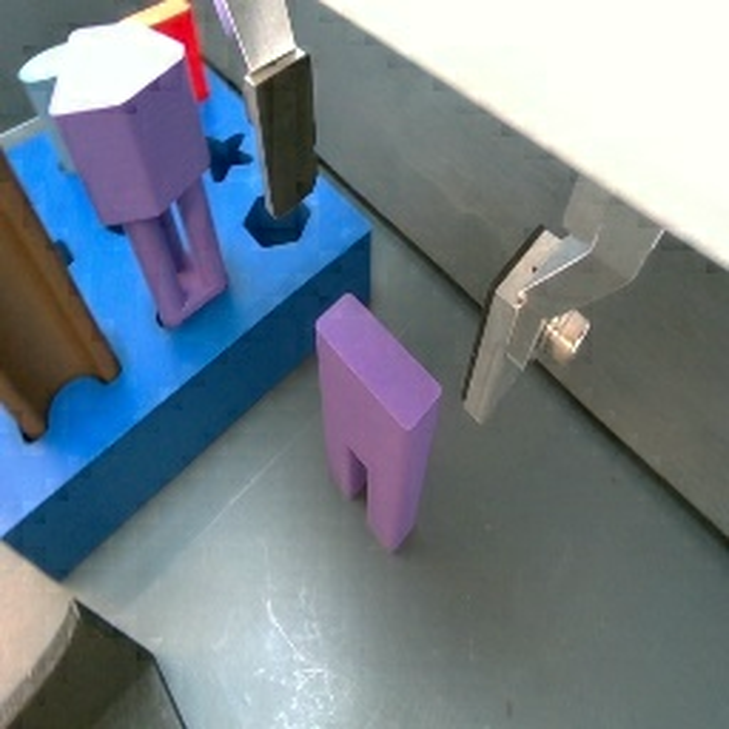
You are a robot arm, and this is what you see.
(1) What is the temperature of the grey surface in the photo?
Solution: The temperature of the surface cannot be determined from the photo.
(2) Please tell me the depth of the point at x=374, y=422 as seen from the camera. [meters] Leave out the unit.
Solution: 0.177
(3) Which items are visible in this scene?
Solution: The scene contains a blue board with shaped holes, purple, brown and red pieces, metal gripper fingers and a grey surface.
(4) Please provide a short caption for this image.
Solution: Robot gripper above coloured blocks and a pegboard
